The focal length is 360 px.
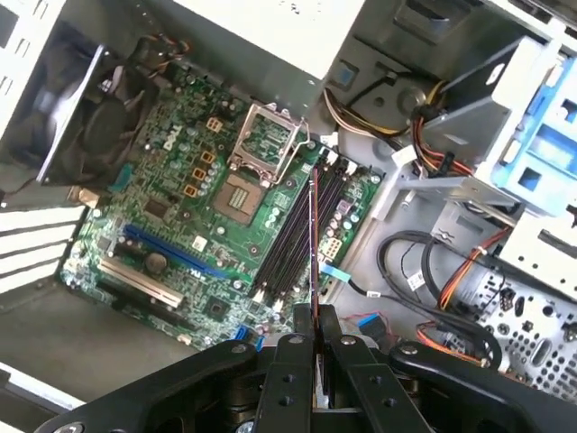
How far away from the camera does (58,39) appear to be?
19.2 centimetres

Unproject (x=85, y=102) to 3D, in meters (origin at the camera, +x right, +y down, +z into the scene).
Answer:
(-0.123, -0.072, 0.213)

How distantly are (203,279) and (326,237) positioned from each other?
131mm

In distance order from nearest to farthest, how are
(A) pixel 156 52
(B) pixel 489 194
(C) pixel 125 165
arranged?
(B) pixel 489 194
(A) pixel 156 52
(C) pixel 125 165

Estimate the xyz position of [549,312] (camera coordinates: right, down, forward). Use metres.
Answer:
(0.208, 0.073, 0.281)

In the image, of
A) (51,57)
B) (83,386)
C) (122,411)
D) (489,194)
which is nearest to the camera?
(122,411)

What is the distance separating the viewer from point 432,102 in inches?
12.49

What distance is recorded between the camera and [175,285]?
0.360m

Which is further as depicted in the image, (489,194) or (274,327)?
(274,327)

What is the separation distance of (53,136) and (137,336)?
0.210 m

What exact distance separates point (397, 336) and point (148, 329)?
0.851 feet

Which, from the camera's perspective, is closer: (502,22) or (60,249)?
(502,22)

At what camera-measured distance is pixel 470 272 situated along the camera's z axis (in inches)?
14.87

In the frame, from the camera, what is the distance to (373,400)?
81mm

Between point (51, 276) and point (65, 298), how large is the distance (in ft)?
0.094

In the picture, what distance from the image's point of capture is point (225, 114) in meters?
0.346

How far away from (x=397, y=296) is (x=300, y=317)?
256 mm

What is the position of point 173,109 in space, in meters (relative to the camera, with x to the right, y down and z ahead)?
(-0.112, -0.108, 0.344)

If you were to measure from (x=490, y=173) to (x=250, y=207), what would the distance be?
0.212 metres

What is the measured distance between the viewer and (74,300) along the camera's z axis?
0.347 m

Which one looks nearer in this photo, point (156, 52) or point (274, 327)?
point (156, 52)

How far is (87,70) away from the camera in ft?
0.679

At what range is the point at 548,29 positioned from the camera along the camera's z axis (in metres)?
0.196
